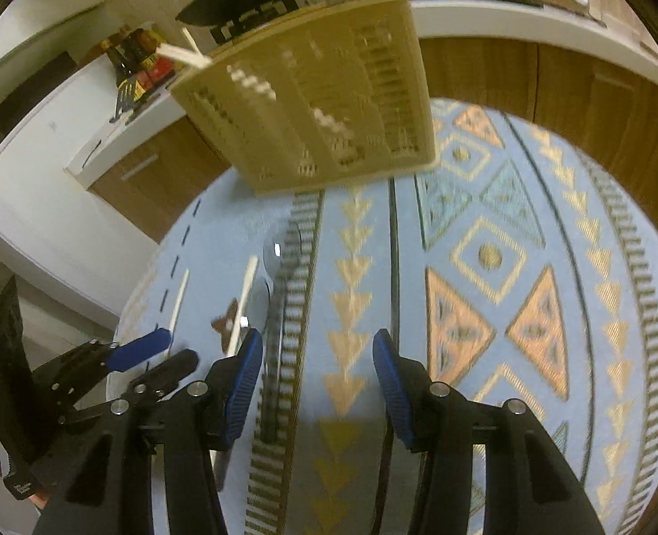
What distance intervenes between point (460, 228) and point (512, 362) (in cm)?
9.6

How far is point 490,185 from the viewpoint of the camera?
0.589ft

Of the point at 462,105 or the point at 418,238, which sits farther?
the point at 462,105

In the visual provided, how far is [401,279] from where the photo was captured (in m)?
0.17

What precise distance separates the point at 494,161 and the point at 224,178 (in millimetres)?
299

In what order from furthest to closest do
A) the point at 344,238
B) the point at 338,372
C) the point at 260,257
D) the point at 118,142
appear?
the point at 118,142 > the point at 260,257 > the point at 344,238 > the point at 338,372

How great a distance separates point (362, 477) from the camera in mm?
123

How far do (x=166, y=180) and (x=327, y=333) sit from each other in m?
0.54

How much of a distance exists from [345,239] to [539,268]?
0.14m

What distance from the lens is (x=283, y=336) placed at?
0.602 feet

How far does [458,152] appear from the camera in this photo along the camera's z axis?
0.20 m

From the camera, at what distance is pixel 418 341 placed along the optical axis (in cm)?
15.1

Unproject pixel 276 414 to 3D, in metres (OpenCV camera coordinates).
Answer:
(-0.034, 0.096, 0.158)

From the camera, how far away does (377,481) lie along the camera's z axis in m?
0.12

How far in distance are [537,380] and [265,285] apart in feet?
0.67

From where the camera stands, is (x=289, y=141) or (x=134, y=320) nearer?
(x=289, y=141)

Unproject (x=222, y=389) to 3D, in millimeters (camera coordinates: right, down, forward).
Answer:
(-35, 40, 78)

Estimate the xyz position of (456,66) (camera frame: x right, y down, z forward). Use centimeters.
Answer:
(18.8, -29.1, 28.5)

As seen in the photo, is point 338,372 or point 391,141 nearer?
point 338,372

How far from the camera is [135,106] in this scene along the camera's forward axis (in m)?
0.34

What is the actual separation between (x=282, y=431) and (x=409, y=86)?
238 millimetres

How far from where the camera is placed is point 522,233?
154 millimetres

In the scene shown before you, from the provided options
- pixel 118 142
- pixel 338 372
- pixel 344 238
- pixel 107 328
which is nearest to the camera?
pixel 338 372
